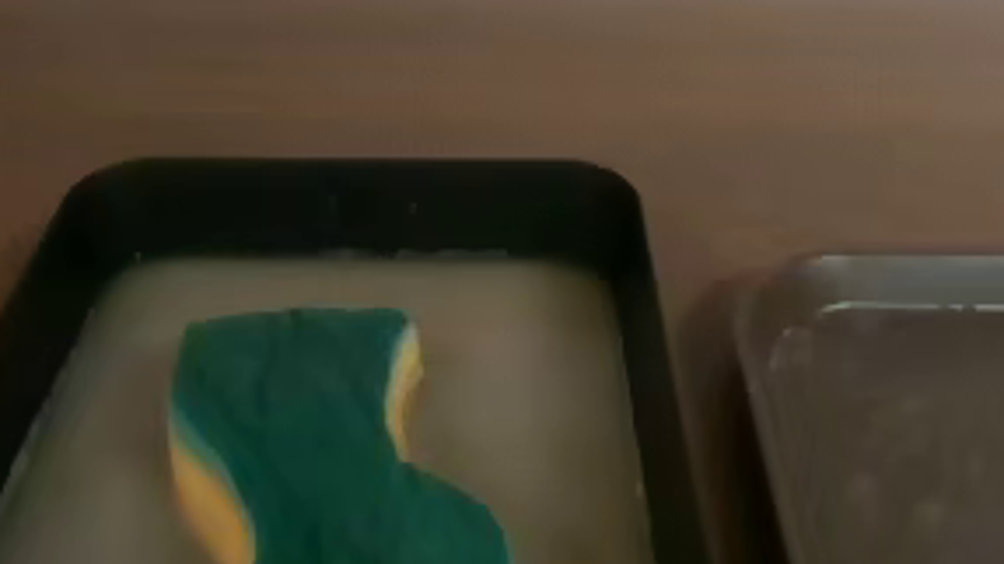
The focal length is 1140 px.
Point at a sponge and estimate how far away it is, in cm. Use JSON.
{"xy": [358, 548], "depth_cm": 26.3}
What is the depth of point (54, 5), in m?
0.60
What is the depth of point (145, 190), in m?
0.39
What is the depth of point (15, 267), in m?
0.41
